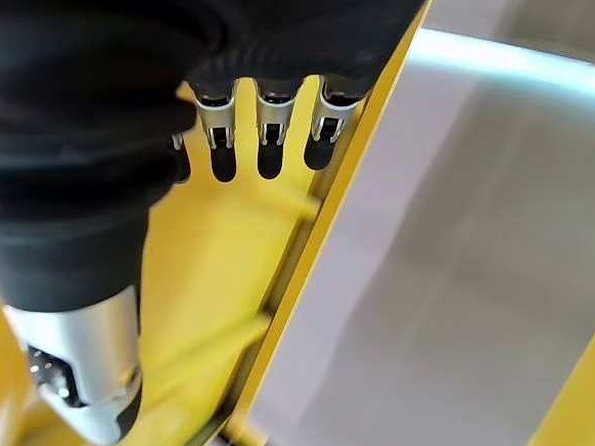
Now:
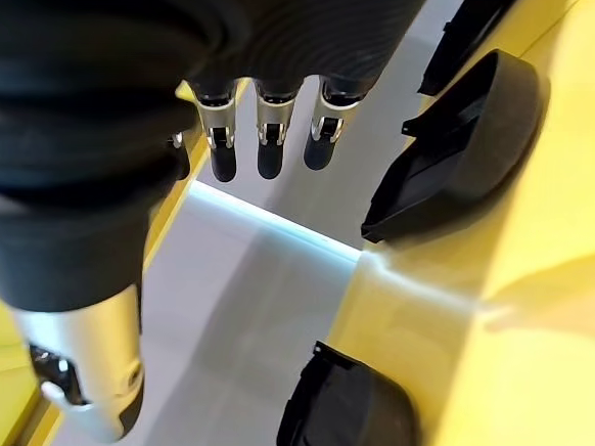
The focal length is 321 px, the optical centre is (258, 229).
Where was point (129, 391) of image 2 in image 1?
on the gripper
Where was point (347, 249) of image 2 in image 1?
out of view
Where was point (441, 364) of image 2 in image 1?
out of view
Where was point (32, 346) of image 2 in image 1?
on the gripper
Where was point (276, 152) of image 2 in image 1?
on the gripper
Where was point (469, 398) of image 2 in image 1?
out of view
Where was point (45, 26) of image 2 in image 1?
on the gripper
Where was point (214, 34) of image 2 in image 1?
on the gripper
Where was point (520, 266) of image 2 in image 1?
out of view
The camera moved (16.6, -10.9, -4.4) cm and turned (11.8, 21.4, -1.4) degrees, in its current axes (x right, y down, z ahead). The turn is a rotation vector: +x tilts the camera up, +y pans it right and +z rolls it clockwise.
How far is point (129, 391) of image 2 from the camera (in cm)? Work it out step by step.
Match in image 1: it moves with the camera, so can't triangulate
Depth ≈ 7.8 cm
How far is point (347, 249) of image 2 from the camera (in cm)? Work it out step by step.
Match in image 1: out of view, so can't triangulate
Depth ≈ 74.3 cm
